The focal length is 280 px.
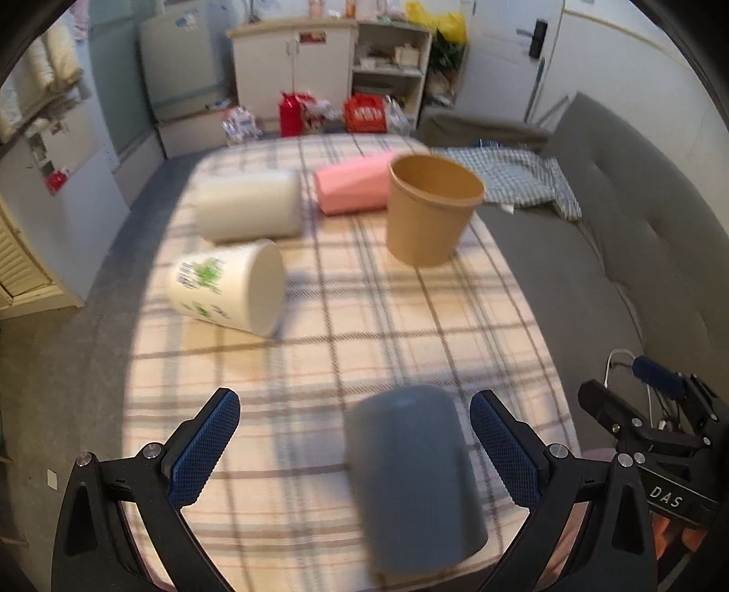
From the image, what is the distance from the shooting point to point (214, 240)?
256mm

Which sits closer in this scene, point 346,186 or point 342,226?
point 346,186

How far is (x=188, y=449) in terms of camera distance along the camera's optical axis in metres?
0.067

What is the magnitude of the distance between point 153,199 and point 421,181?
1.543 metres

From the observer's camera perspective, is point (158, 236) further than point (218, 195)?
Yes

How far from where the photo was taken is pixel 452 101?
1.587m

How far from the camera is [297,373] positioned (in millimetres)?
208

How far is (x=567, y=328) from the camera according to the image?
0.493 m

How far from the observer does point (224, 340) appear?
21.7cm

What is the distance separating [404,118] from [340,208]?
1.586 m

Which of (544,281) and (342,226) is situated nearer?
(342,226)

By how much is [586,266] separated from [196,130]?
2.106 m

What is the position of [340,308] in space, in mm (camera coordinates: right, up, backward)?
(-12, 3, -241)

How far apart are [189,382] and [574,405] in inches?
24.33

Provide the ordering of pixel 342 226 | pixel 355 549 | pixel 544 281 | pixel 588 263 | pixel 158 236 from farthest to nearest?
pixel 158 236 > pixel 588 263 > pixel 544 281 > pixel 342 226 > pixel 355 549

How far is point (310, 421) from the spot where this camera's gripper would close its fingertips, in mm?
80

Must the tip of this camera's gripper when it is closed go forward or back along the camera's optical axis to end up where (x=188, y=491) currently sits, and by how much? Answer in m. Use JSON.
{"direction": "back", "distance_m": 0.070}

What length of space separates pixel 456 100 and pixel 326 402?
2.286 m

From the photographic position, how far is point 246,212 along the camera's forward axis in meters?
0.234

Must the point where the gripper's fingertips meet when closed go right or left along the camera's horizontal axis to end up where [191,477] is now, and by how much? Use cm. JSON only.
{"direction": "left", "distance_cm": 4.9}

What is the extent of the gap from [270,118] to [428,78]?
3.863ft

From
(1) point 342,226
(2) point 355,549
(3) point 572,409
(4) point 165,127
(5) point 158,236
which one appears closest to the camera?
(2) point 355,549

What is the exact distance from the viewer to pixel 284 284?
0.771 feet

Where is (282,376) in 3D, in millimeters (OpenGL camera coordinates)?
(-55, -50, -206)

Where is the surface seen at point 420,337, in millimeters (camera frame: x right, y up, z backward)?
(56, -22, -231)

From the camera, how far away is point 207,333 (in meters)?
0.219

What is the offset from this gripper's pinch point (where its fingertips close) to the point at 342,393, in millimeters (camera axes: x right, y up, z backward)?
(-8, -26, -72)
